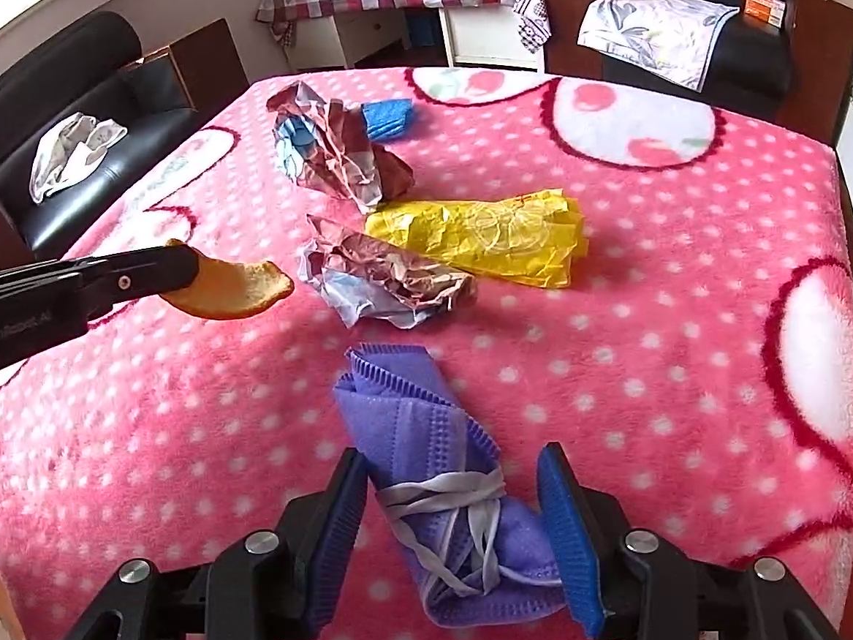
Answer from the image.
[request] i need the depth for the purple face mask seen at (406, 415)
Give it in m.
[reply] Roughly 0.122 metres from the viewpoint.
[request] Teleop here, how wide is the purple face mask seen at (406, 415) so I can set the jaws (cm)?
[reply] It's about 3.5 centimetres across.
